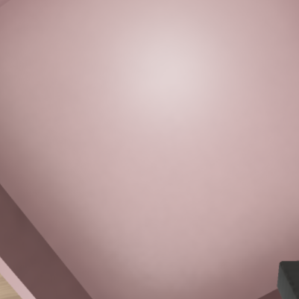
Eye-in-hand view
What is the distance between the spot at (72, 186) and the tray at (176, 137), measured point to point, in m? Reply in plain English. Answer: The vector from the spot at (72, 186) to the tray at (176, 137) has a length of 0.071 m.
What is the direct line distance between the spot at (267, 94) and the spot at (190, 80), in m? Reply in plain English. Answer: The real-world distance between the spot at (267, 94) and the spot at (190, 80) is approximately 0.046 m.
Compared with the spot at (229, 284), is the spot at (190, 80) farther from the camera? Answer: No.
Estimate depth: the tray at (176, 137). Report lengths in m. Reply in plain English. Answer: The depth of the tray at (176, 137) is 0.208 m.
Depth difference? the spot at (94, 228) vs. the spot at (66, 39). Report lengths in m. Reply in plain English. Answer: The camera's distance to the spot at (94, 228) is greater than its distance to the spot at (66, 39) by 0.031 m.
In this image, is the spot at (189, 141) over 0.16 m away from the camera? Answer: Yes.
